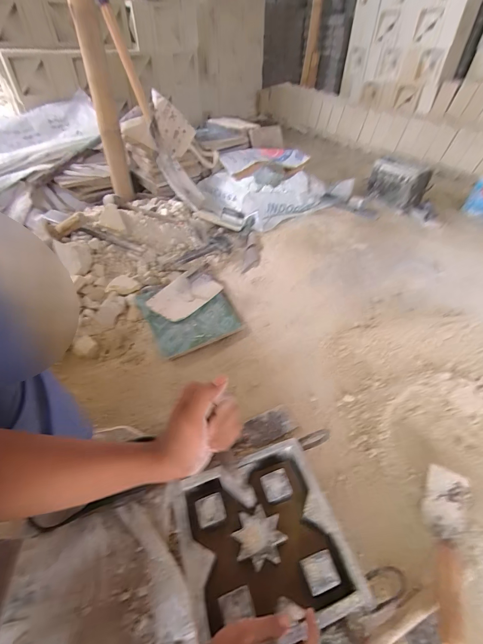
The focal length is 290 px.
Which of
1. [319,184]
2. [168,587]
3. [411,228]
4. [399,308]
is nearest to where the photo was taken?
[168,587]

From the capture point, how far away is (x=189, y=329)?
864 mm

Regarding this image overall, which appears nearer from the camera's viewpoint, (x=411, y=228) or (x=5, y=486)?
(x=5, y=486)

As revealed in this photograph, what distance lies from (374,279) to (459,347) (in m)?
0.41

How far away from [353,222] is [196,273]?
914 millimetres

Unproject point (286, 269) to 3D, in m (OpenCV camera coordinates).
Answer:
(0.176, -0.206, 1.133)

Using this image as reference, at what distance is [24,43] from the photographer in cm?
146.3

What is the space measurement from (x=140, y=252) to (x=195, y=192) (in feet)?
2.08

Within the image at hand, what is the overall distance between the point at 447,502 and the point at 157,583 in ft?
1.79

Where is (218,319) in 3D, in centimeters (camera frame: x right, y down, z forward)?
(-7.0, -0.7, 90.1)

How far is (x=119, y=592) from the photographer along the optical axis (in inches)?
19.21

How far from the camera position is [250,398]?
746mm

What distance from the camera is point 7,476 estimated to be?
0.29 metres

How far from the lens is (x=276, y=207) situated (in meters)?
1.39

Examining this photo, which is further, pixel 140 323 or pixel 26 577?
pixel 140 323

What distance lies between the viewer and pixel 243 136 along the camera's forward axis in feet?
5.29

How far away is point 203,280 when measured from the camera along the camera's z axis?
0.98m

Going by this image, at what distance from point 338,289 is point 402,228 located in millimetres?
587

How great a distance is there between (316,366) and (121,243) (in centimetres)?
77.9

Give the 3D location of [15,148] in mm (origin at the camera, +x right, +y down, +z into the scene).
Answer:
(-1117, -855, 1430)

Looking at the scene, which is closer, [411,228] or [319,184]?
[411,228]

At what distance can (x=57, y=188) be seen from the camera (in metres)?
1.37

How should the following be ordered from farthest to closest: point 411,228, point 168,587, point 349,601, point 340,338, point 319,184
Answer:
point 319,184 > point 411,228 > point 340,338 > point 168,587 > point 349,601
